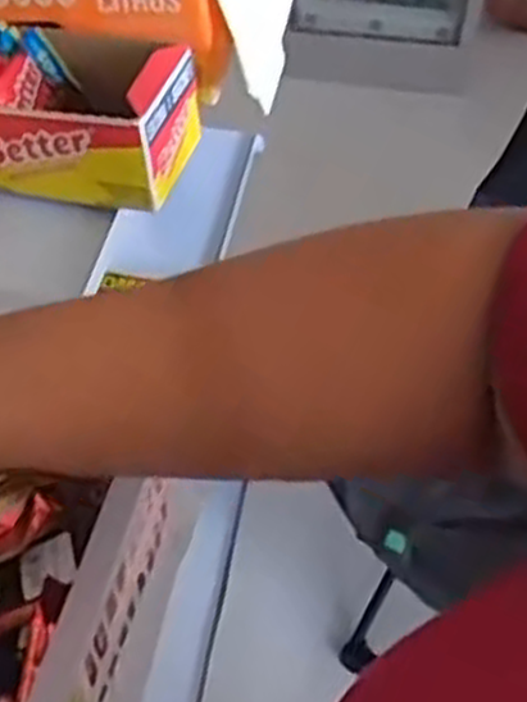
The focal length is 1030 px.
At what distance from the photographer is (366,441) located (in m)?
0.405

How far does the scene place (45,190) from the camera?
75.8cm

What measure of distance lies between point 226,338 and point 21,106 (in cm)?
41.7

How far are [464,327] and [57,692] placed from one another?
0.227 metres

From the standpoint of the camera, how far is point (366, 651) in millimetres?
1512

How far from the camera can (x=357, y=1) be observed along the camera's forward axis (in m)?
2.370

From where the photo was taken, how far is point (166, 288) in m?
0.396

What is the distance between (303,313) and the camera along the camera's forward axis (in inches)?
15.69

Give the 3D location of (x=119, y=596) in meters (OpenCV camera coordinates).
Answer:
(-0.069, 0.115, 0.493)

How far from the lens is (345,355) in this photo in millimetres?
398

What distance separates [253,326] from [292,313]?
1.6cm

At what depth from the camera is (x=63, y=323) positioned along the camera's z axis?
38.8 centimetres

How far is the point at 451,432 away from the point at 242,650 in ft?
3.671

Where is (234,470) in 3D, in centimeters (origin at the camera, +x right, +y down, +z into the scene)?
(-1.2, 4.7, 41.4)

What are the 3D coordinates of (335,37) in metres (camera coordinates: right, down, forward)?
(0.164, -0.718, 2.335)

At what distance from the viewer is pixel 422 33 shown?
2386 millimetres
